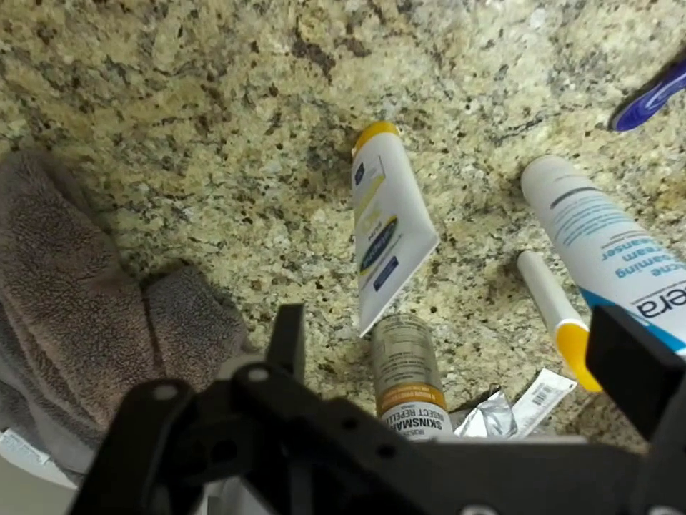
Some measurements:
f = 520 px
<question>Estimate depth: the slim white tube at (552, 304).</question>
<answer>The depth is 34.5 cm.</answer>
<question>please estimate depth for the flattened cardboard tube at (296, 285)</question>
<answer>This photo doesn't show any flattened cardboard tube.</answer>
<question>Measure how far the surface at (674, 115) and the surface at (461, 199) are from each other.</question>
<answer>Around 14.8 cm, point to point.</answer>
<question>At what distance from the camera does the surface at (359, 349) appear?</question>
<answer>It's 45.6 cm away.</answer>
